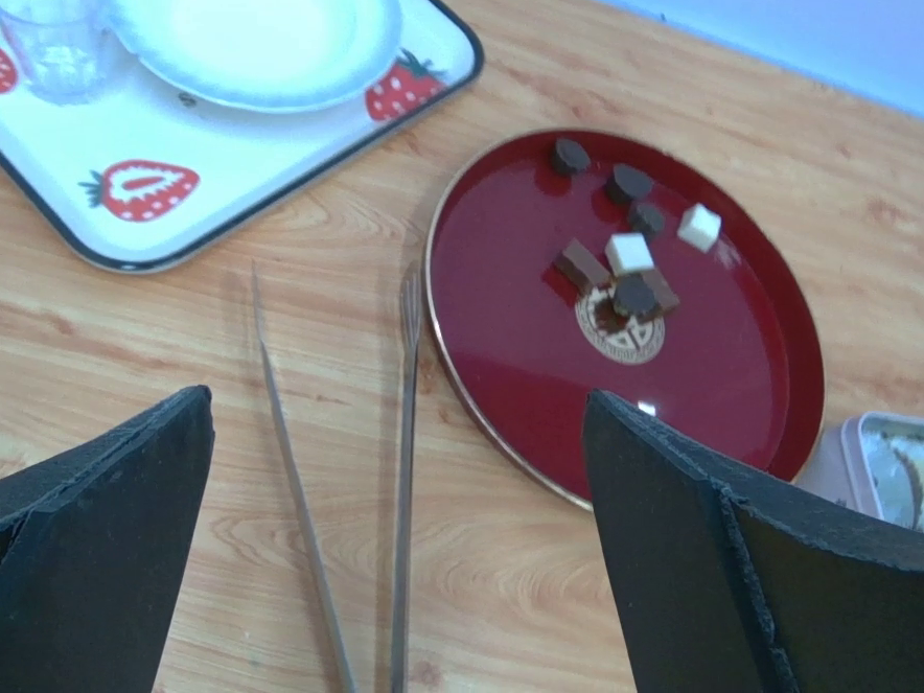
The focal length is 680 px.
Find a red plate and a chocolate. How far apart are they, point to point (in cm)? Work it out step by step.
Red plate: pixel (718, 367), depth ~ 48.6 cm
Chocolate: pixel (579, 266), depth ~ 46.5 cm
Offset in the image plane ~ 12.8 cm
Depth offset = 48.6 - 46.5 = 2.1 cm
Distance = sqrt(offset in the image plane**2 + depth offset**2) = sqrt(12.8**2 + 2.1**2) = 13.0 cm
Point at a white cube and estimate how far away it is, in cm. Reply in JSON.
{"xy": [699, 226], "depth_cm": 52.0}
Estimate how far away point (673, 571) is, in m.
0.10
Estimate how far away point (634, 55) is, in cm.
62.0
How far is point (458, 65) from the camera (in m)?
0.54
